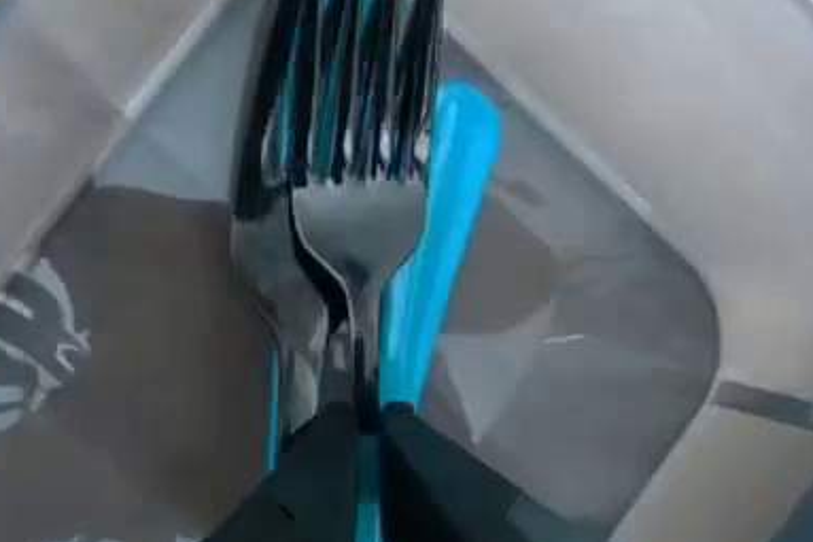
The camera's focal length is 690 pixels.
How far left or right of the fingertips is the grey tray at [60, 205], in centimeters?
Answer: 5.1 cm to the left.
Along the approach axis only, how far from the fingertips to the blue-handled fork at [366, 181], in centimeters?
Answer: 0.9 cm.
how much further forward from fingertips to the grey tray at [60, 205]
In centimeters, please.
Answer: 1.6 cm.
Using the camera on the wrist, should the hand be nudged up or down to point right at the blue-handled fork at [366, 181]?
Answer: Up.
distance gripper fingertips→the handle at [359, 398], in centimeters?
Answer: 0.7 cm.
